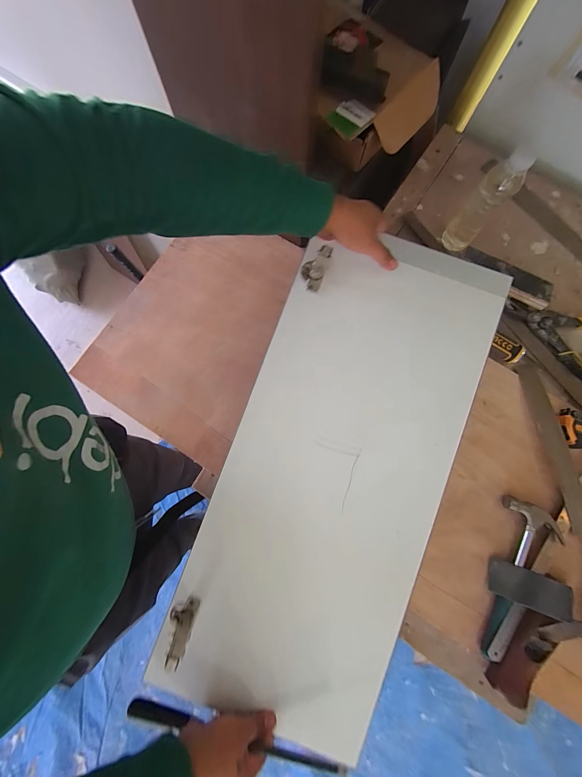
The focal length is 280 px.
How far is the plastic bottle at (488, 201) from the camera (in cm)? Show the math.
Edges: (529, 153), (443, 247)
Physical size ≈ 22.4 cm
Size in the image = √((529 - 443)² + (247 - 153)²) = 127 px
Depth = focal length × physical size / size in the image = 280 × 22.4 / 127 = 49.4 cm
